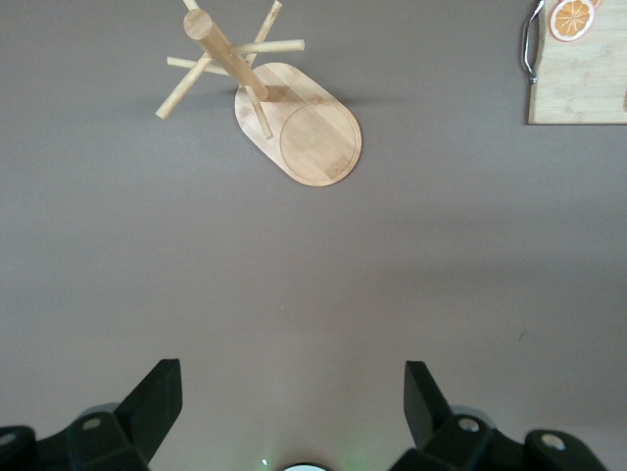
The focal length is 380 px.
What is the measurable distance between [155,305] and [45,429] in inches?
13.41

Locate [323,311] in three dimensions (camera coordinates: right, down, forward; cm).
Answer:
(1.2, 12.4, 65.7)

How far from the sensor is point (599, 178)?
1.975 feet

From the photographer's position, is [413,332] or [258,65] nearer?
[258,65]

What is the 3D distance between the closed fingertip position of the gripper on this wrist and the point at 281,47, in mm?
328

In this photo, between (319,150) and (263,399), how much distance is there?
45.4 cm

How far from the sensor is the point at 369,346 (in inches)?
26.18

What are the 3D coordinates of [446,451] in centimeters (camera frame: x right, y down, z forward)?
(3.1, 5.1, 9.1)

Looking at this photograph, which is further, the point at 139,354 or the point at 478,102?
the point at 139,354

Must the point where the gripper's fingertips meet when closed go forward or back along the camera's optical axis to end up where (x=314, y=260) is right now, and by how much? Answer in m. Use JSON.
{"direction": "forward", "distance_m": 0.478}

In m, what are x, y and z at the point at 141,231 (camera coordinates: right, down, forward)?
(-0.299, -0.015, 0.645)

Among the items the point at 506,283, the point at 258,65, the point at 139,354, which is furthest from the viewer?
the point at 139,354

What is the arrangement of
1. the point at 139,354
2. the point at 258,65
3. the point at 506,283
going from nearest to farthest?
1. the point at 258,65
2. the point at 506,283
3. the point at 139,354

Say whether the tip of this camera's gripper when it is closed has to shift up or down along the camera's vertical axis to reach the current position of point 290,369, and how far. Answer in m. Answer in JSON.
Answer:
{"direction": "down", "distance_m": 0.169}

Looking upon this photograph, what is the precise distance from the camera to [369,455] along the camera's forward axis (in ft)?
2.302

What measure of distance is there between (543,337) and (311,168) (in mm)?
491

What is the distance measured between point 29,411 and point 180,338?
0.336 m

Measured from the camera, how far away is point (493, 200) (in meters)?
0.614

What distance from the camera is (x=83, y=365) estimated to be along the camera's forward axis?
692 mm

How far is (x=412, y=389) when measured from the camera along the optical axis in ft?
0.453

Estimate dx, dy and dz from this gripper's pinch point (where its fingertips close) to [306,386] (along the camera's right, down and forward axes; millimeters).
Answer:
(-8, 201, 518)

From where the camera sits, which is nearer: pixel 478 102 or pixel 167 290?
pixel 478 102

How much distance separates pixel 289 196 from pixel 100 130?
0.329 metres

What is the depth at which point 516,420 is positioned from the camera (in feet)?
2.223

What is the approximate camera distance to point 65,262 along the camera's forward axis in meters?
0.660

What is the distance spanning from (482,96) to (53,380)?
0.897 m

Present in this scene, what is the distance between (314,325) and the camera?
662 mm
